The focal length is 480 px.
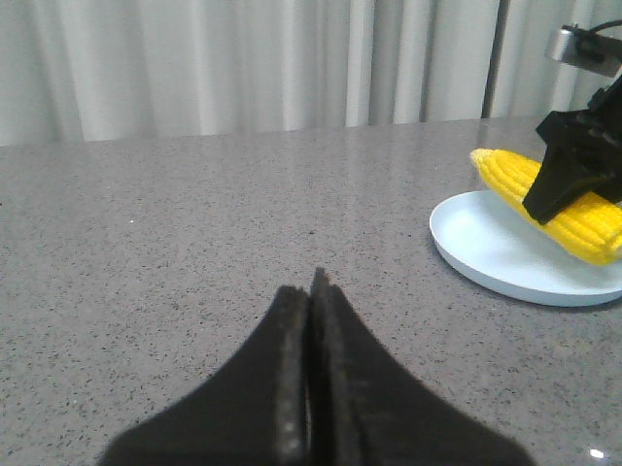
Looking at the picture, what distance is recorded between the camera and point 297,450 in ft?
0.198

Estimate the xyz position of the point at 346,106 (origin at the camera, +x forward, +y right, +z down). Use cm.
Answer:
(78.8, 5.7, -17.4)

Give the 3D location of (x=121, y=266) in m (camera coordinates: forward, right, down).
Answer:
(0.426, -0.169, 0.049)

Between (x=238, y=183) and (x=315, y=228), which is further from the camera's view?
(x=238, y=183)

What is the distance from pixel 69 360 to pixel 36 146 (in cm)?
49.7

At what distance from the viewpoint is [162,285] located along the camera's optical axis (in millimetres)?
399

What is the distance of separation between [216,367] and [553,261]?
30.1cm

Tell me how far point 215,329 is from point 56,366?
0.105m

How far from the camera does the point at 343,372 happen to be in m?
0.079

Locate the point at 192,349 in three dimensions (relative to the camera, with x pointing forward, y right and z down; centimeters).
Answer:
(33.4, -8.3, 9.6)

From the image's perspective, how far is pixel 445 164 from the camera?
637 millimetres

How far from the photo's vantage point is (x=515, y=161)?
0.444 metres

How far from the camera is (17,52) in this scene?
669mm

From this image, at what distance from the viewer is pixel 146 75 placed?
2.357ft

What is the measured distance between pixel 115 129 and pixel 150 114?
0.188 feet

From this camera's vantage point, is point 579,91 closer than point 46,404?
No

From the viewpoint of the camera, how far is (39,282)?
40.5 cm

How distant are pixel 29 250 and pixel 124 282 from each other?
118 mm

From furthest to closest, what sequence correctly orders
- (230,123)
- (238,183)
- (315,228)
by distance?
(230,123), (238,183), (315,228)

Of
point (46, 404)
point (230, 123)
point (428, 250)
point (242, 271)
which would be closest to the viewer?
point (46, 404)

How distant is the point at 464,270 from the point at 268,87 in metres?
0.477

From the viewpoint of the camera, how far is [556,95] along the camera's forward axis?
0.849m

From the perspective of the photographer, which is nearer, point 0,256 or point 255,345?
point 255,345
